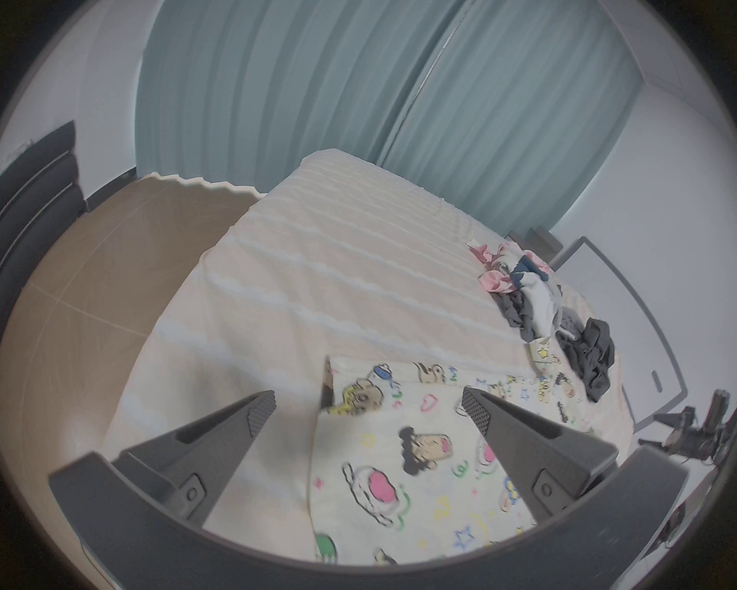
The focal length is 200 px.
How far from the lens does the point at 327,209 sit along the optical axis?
1.252ft

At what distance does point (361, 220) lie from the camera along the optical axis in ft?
1.335

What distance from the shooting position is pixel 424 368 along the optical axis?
21.0 cm

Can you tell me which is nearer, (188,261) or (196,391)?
(196,391)

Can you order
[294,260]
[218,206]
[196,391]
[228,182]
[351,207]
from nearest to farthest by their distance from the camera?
[196,391], [294,260], [351,207], [218,206], [228,182]

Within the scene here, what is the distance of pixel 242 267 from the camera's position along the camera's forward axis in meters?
0.211

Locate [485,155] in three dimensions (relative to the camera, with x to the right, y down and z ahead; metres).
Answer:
(0.737, -0.874, 0.977)

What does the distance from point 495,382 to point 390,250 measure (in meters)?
0.282

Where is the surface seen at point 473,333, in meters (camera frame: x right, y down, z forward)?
(0.173, 0.065, 0.303)

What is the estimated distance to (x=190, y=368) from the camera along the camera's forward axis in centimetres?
12.3

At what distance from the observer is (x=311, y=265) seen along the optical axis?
0.847 ft

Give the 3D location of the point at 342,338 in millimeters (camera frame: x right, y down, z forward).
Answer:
(-27, 46, 203)

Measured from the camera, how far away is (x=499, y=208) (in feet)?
4.151

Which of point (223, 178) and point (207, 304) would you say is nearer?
point (207, 304)

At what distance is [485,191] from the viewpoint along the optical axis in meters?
1.166

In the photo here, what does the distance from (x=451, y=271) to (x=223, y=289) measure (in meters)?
0.418

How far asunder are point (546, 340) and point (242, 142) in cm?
157.8

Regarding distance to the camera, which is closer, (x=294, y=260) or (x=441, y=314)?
(x=294, y=260)

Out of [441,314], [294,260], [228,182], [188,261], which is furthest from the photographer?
[228,182]

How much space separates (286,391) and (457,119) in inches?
54.62

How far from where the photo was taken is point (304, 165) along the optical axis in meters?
0.548

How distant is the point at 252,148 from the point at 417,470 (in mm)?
1437

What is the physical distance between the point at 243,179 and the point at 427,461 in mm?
1502
